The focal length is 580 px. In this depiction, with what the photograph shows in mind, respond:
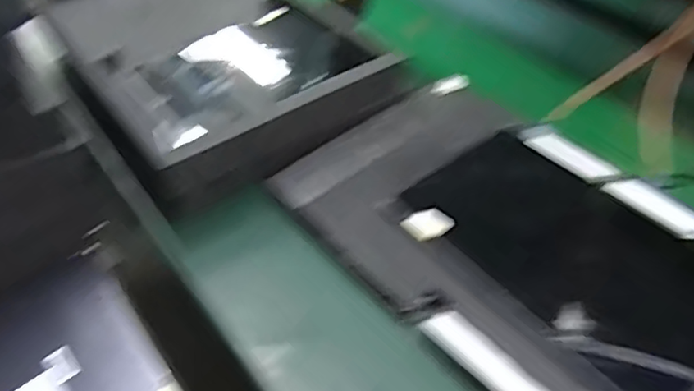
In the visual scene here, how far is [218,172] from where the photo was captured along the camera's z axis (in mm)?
532

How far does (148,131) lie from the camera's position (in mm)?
525

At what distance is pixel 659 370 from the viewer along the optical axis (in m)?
0.430

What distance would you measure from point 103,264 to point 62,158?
0.485 feet

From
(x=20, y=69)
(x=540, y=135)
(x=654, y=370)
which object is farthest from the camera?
(x=540, y=135)

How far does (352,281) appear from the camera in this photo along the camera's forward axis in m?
0.499

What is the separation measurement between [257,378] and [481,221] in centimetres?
23.3

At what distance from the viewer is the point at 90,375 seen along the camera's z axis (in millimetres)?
455

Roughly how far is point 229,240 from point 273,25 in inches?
12.41

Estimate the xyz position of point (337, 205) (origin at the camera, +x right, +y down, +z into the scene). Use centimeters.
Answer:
(-1.1, 0.9, 54.1)

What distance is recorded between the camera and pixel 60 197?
48.0cm

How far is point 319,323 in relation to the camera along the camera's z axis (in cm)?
48.3

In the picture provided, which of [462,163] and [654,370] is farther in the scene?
[462,163]

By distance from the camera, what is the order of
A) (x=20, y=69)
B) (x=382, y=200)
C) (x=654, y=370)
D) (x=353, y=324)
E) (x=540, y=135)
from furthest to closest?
(x=540, y=135) > (x=382, y=200) > (x=353, y=324) > (x=654, y=370) > (x=20, y=69)

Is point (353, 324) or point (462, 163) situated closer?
point (353, 324)

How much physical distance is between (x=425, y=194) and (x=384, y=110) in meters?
0.130

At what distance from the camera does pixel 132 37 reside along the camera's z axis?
2.587 feet

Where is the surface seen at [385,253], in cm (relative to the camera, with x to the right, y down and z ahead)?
(3.0, 4.9, 50.8)

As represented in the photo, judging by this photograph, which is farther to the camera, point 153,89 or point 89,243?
point 153,89

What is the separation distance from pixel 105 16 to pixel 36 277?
0.405m

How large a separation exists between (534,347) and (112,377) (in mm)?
325

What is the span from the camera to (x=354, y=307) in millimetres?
490

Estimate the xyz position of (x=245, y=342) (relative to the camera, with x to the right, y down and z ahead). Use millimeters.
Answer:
(-83, 118, 468)
